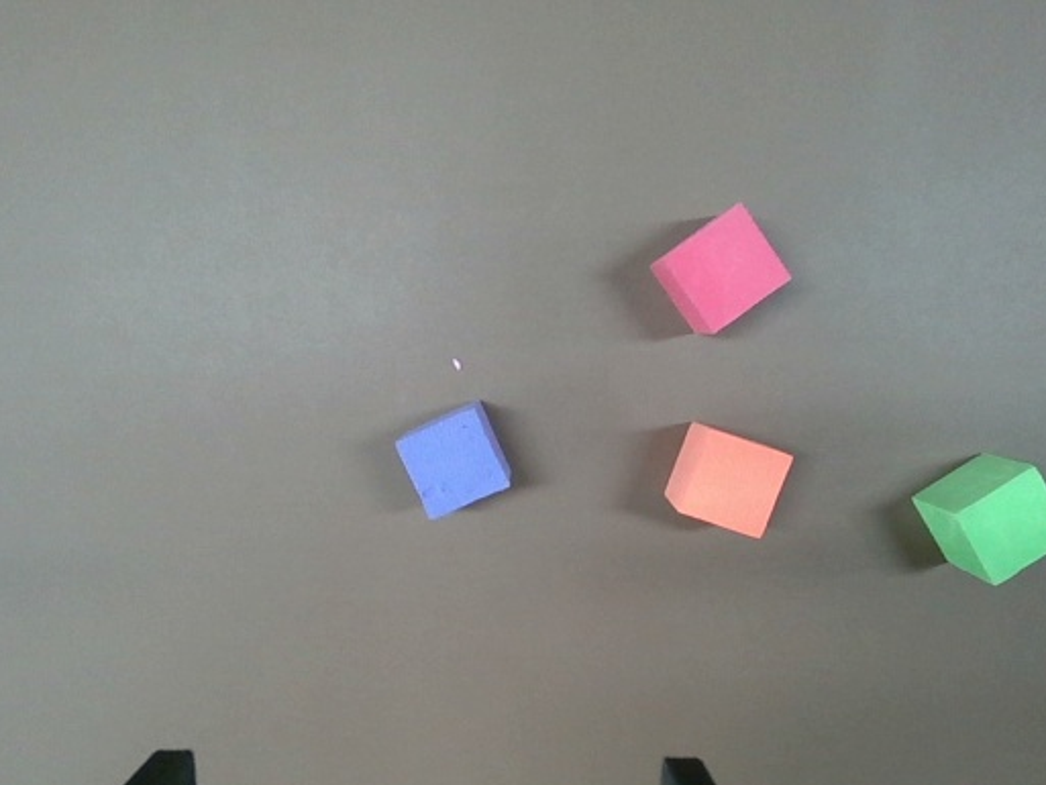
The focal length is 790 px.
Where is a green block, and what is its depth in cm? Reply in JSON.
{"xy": [991, 514], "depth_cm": 52.4}
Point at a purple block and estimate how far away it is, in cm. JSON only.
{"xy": [453, 457], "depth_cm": 53.8}
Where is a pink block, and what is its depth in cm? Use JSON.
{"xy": [724, 270], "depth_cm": 50.5}
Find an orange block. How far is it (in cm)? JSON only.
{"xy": [728, 478], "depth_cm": 52.8}
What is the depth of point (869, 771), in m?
0.630
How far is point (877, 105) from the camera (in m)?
0.535
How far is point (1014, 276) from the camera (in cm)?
55.1
